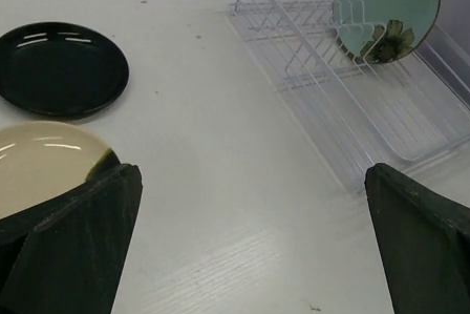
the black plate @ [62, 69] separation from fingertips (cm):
41.6
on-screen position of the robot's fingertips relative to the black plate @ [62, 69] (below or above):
below
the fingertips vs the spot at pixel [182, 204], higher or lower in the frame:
higher
